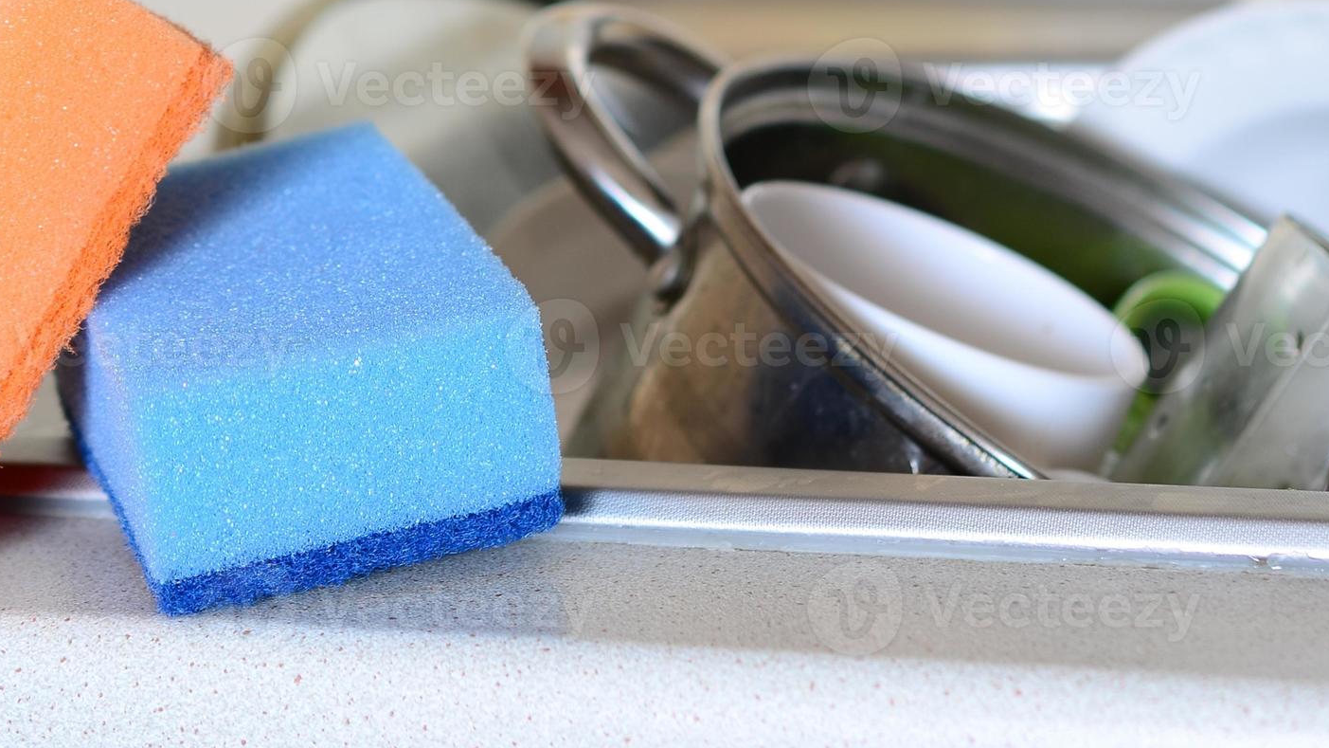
- Give me the range from the camera to pixel (24, 88).
A) 0.634 m
B) 2.126 m
C) 0.347 m
D) 1.161 m
- C
- what depth is the white bowl at (966, 319) at
A) 0.492 m
B) 0.050 m
C) 0.229 m
D) 0.107 m
- A
- The blue sponge at (308, 377) vs pixel (816, 400): is the first one farther from the camera?
A) Yes
B) No
- B
